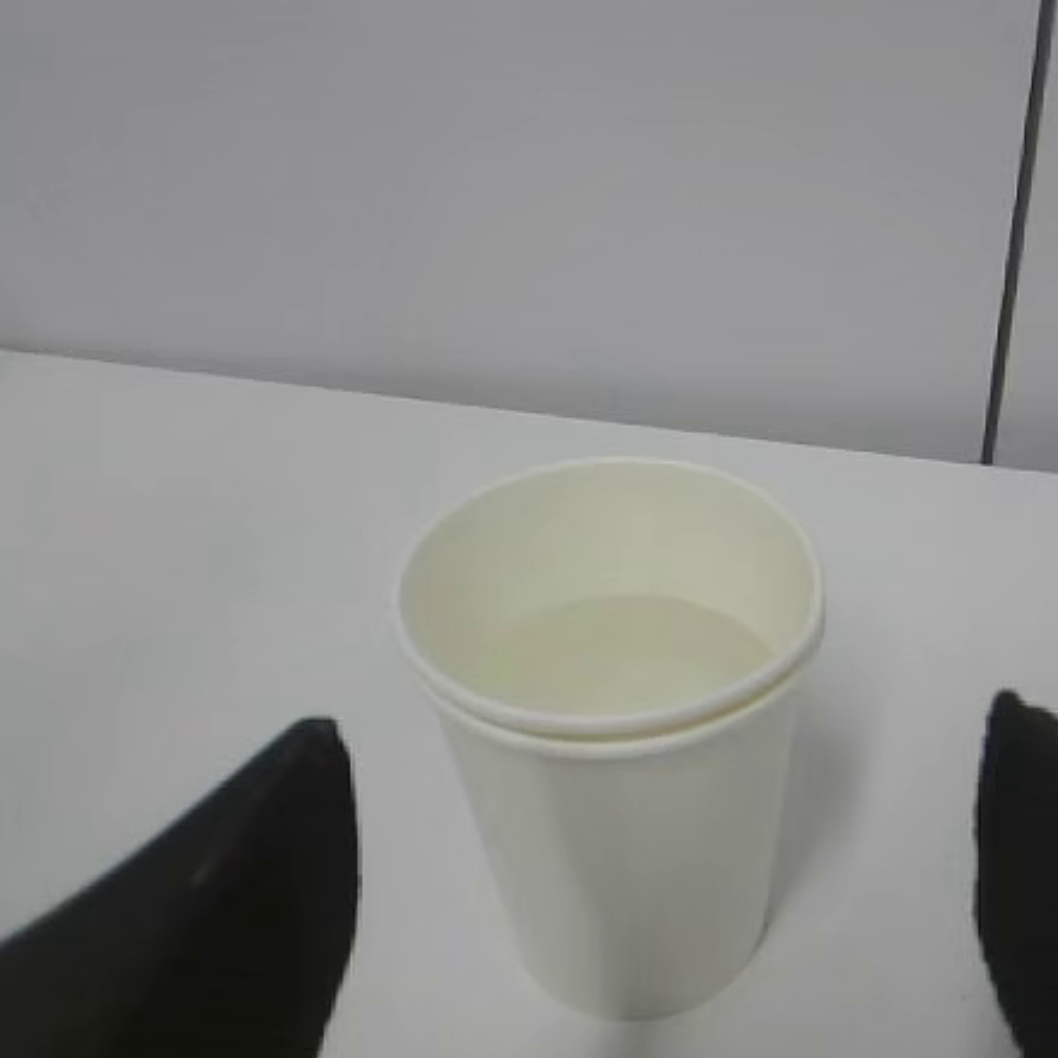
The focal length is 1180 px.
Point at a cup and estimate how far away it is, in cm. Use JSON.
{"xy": [609, 617], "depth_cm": 24.5}
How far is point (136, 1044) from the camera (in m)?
0.073
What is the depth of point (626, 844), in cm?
19.3
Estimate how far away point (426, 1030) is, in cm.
23.1
